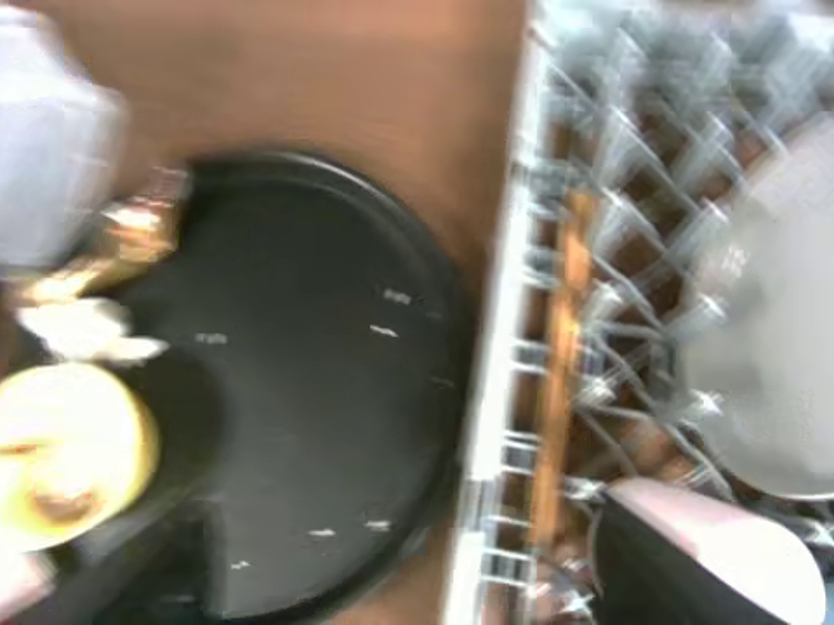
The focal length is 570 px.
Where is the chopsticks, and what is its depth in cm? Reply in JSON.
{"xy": [555, 372], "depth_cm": 37.1}
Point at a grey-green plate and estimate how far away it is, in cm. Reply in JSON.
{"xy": [833, 313], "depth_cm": 28.6}
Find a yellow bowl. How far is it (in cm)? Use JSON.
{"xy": [59, 455], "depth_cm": 40.8}
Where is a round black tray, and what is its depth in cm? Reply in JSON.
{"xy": [330, 367], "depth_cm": 41.6}
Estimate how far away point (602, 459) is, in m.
0.36
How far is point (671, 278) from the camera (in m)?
0.38
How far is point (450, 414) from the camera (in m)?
0.39
